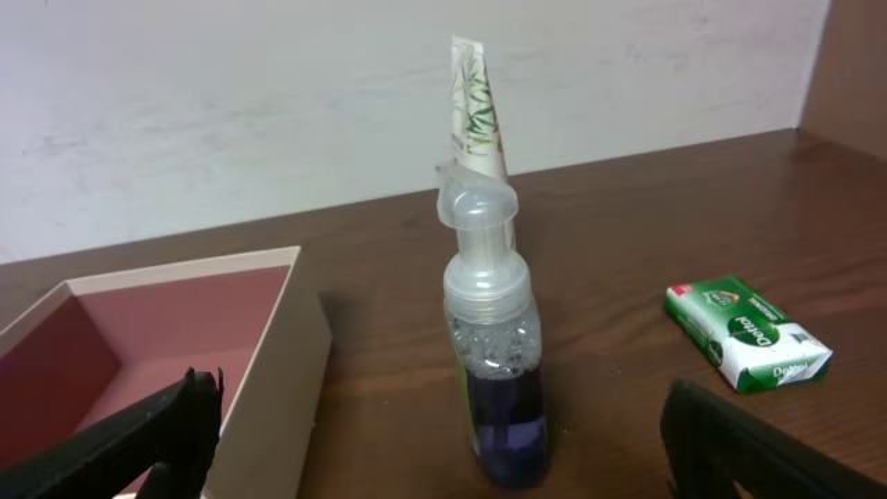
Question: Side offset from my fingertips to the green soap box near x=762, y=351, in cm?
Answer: Right 19.7 cm

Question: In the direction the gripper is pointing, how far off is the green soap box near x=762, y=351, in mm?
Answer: 152 mm

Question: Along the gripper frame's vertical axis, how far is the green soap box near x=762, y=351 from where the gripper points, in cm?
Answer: Down 10.0 cm

